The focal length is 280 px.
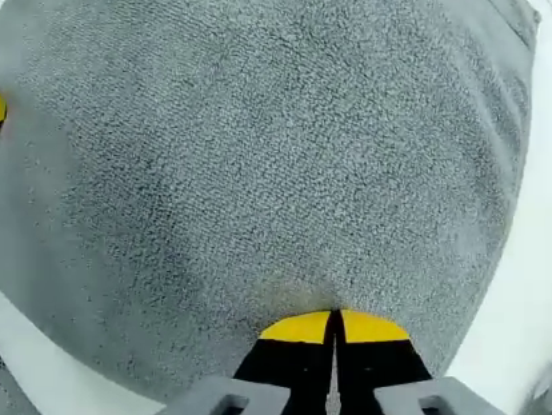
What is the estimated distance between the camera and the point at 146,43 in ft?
0.306

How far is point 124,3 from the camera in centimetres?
8.8

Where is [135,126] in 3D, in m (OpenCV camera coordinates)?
(-0.056, -0.030, 0.097)

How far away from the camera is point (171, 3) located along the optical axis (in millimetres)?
92

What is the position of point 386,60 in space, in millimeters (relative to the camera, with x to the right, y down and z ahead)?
(48, -67, 109)

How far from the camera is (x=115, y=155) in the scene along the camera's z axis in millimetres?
97

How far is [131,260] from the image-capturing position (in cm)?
10.2

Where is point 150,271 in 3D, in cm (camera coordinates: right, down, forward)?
(-5.1, 2.6, 10.4)

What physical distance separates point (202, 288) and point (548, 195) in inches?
9.50

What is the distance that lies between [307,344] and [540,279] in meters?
0.213

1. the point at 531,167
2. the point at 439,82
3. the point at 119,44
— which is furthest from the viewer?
the point at 531,167

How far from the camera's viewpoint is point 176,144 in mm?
100

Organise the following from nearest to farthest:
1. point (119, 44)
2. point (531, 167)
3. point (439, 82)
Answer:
point (119, 44), point (439, 82), point (531, 167)

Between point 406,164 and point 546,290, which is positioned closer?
point 406,164

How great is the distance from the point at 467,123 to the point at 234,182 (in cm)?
12.0

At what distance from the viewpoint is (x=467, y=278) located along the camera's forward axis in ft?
0.419

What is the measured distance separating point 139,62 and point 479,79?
172 millimetres

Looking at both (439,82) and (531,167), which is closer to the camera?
(439,82)

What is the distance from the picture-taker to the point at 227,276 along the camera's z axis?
109 millimetres

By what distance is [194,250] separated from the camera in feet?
0.346

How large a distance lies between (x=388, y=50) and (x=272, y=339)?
13.0 cm

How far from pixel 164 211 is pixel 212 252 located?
0.024m
